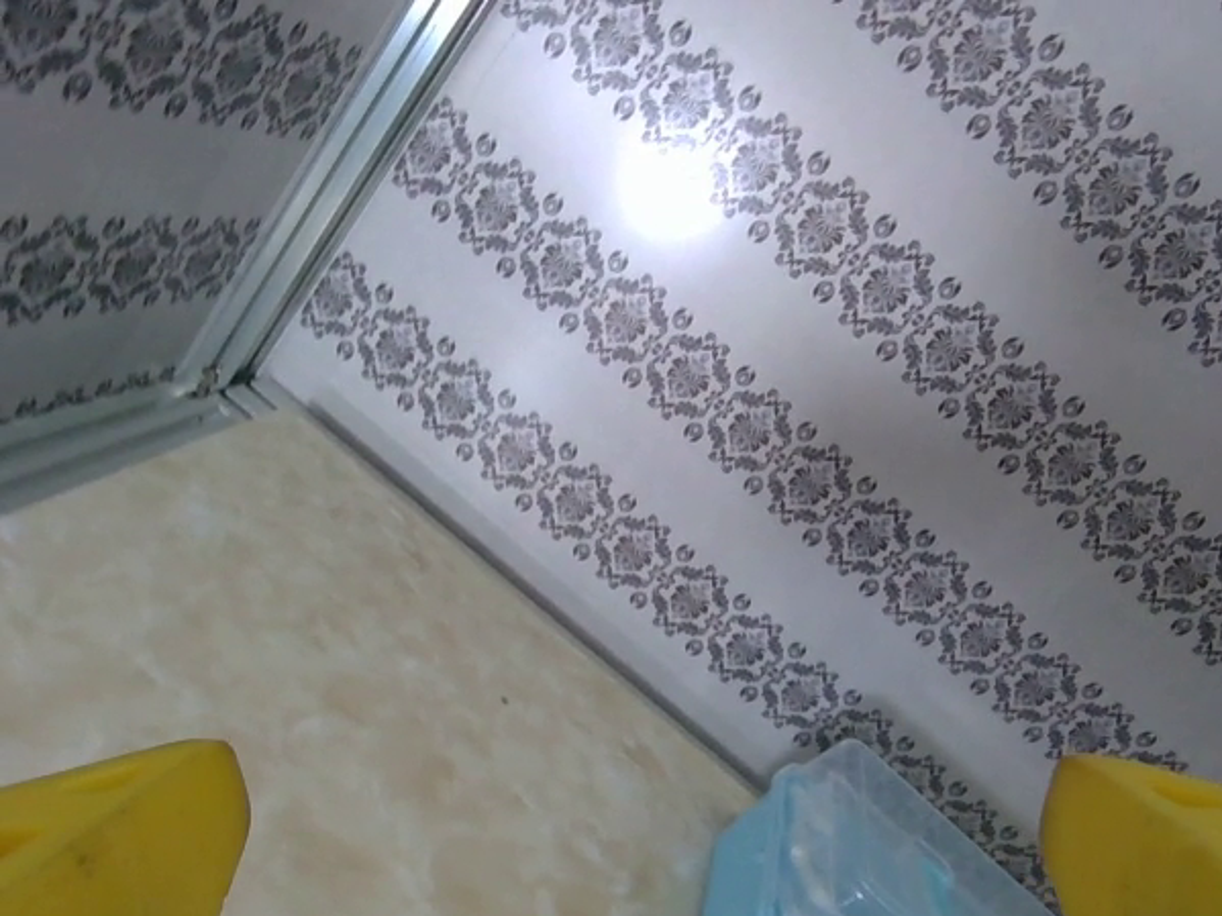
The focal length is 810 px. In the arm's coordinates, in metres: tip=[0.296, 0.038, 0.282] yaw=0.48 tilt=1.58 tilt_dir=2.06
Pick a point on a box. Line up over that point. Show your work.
Box: at (878, 878)
Going straight down, the gripper lands: below the picture
Error right in the picture ≈ 0.285 m
Error up in the picture ≈ 0.229 m
Picture right, in the arm's axes = (cos(yaw), sin(yaw)) = (cos(0.48), sin(0.48)) = (0.887, 0.462)
Picture up, in the arm's axes = (-sin(yaw), cos(yaw)) = (-0.462, 0.887)
Move = error right * picture right + error up * picture up = 0.285 * (0.887, 0.462) + 0.229 * (-0.462, 0.887) = (0.147, 0.335) m
New position = tip + move = (0.296, 0.038) + (0.147, 0.335) = (0.443, 0.373) m
Distance to move = sqrt(0.147^2 + 0.335^2) = 0.366 m
Lined up before the move (within 0.02 m)? 0.366 >= 0.02, so no
